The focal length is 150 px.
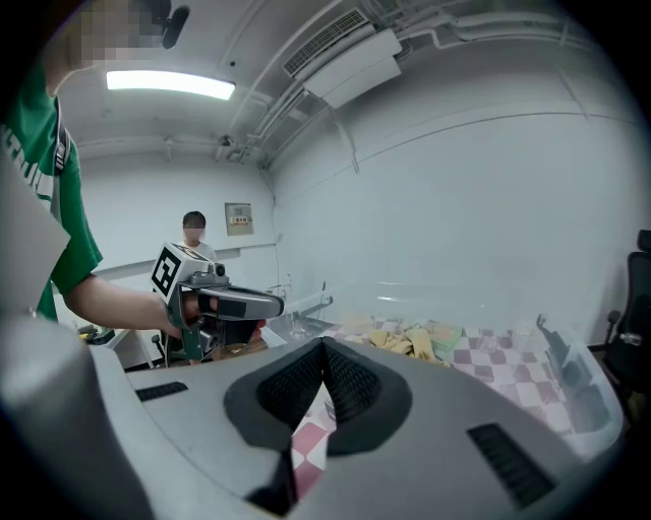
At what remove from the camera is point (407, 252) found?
4.531 ft

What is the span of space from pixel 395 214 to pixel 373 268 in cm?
60.8

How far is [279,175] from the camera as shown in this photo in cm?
246.9

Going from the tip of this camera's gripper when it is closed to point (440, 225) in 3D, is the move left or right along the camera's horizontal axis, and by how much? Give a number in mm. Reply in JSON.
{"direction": "right", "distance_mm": 1014}

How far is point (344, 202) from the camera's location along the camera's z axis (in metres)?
1.749

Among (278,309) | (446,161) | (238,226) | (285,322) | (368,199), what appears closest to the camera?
(278,309)

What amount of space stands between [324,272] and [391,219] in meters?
1.111

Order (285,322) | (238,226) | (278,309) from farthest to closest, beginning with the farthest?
(238,226) > (285,322) > (278,309)

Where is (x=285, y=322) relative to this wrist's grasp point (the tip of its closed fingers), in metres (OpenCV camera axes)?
(-0.111, 0.124, 0.328)

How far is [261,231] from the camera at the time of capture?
258.5 cm

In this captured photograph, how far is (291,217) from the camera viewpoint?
242.5 centimetres

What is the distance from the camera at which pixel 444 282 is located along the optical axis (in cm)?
118.6

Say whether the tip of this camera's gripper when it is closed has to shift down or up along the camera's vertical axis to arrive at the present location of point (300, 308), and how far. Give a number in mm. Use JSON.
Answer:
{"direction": "down", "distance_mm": 91}

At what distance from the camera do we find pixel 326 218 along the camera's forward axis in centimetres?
196.6

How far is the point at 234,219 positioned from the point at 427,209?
2614 mm

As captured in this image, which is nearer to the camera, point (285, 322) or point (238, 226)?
point (285, 322)

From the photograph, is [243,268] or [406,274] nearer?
[406,274]

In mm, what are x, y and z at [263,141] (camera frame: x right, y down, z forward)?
(-961, -1916, 1957)

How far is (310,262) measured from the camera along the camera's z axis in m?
2.285

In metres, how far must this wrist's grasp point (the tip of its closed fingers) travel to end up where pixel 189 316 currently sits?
0.175

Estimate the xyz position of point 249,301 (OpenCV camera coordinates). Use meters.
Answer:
(-0.087, 0.044, 0.164)

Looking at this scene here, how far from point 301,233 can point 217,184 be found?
1.603m

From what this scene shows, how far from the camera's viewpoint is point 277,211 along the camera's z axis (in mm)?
2665

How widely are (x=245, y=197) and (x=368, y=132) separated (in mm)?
2124

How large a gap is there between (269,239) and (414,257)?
2.325 m

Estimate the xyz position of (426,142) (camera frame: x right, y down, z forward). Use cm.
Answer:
(92.5, -110.1, 103.7)

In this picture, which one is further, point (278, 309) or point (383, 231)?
point (383, 231)
